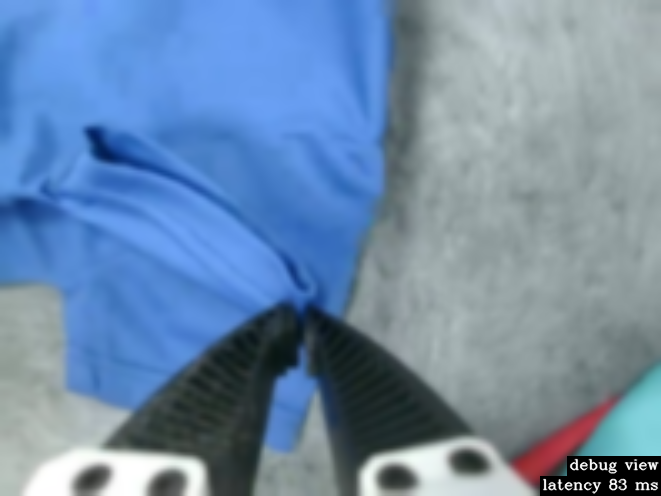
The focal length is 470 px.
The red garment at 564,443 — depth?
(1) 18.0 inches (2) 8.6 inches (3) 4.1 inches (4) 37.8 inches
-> (2)
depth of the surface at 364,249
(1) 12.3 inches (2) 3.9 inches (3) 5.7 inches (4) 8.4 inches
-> (4)
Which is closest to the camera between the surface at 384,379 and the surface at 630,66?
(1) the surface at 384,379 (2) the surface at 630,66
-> (1)
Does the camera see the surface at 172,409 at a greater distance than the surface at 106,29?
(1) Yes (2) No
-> (2)
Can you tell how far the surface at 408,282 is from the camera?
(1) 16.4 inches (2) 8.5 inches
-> (2)
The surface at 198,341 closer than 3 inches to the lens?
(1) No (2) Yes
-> (1)
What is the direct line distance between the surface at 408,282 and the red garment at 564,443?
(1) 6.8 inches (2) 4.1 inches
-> (2)
